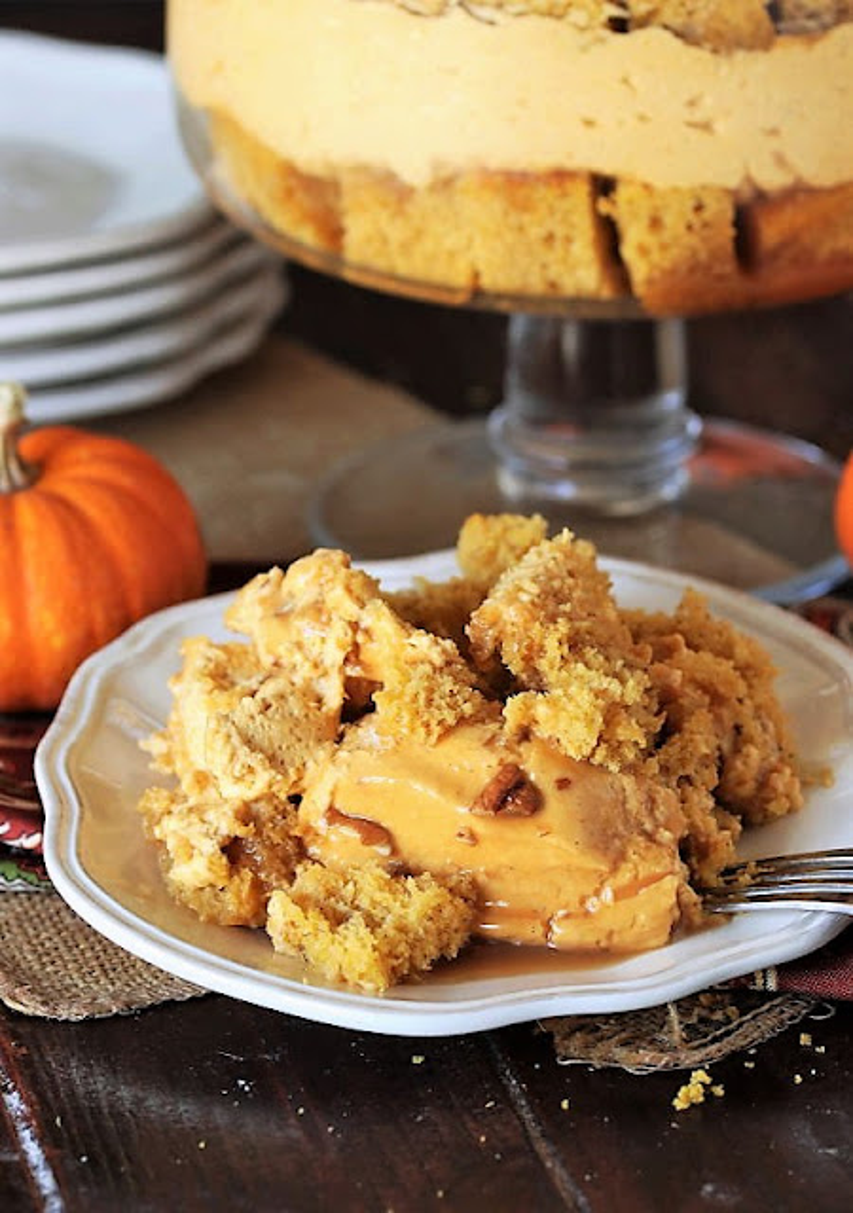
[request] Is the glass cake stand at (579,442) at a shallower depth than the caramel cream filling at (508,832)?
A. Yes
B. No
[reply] B
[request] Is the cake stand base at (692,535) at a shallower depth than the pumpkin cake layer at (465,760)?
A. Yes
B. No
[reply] B
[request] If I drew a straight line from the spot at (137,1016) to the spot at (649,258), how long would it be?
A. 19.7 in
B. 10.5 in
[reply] B
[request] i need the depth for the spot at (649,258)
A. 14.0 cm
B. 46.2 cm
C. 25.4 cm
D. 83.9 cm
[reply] D
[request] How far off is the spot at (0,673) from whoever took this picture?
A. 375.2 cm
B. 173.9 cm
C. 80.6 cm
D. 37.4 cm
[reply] C
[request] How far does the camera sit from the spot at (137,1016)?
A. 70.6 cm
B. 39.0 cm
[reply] A
